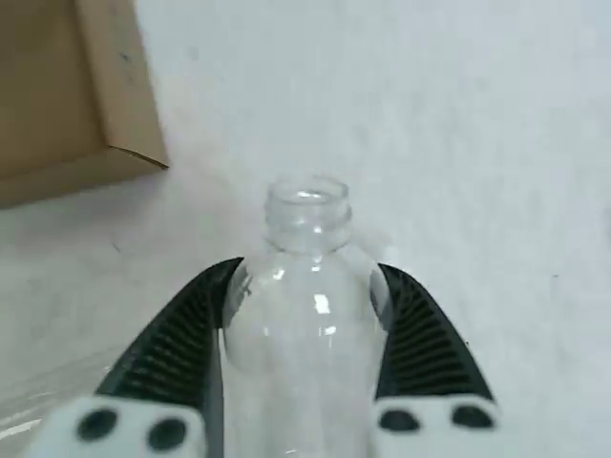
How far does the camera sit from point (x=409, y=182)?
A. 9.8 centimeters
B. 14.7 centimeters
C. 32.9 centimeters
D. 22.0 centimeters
D.
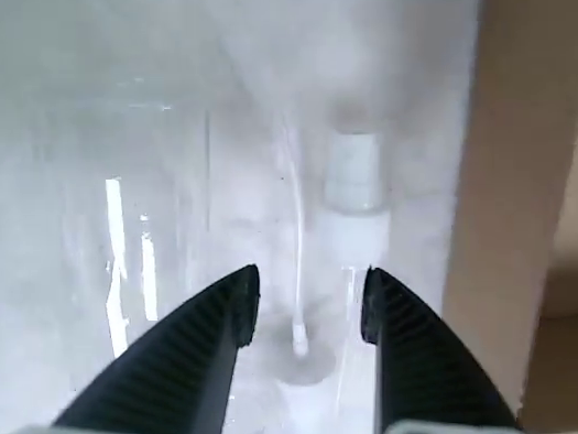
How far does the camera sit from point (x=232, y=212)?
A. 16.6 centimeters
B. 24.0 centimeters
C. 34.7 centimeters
A.
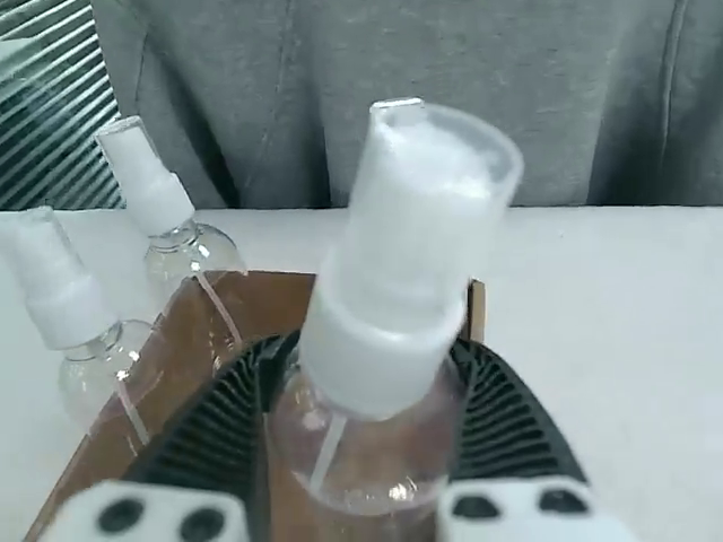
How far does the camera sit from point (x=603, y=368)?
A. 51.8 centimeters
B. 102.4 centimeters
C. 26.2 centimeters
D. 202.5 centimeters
C.
